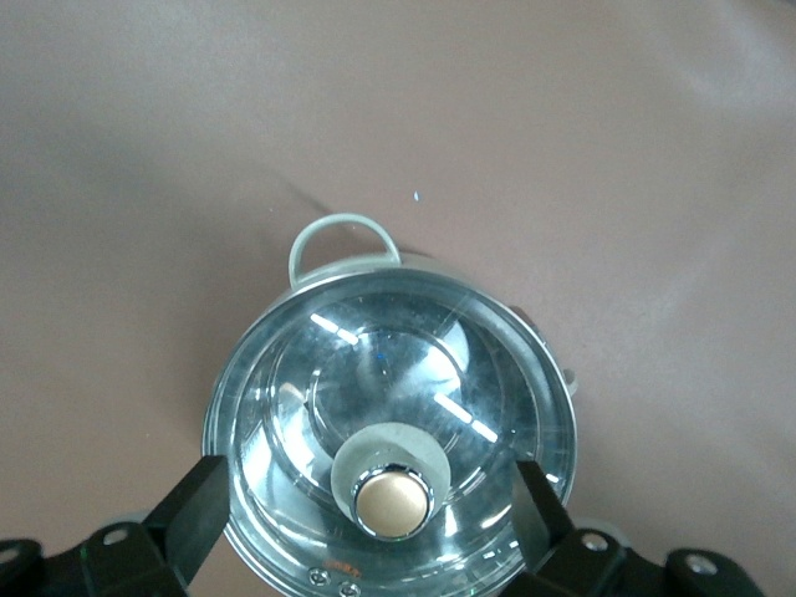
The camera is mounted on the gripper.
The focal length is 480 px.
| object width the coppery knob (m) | 0.039 |
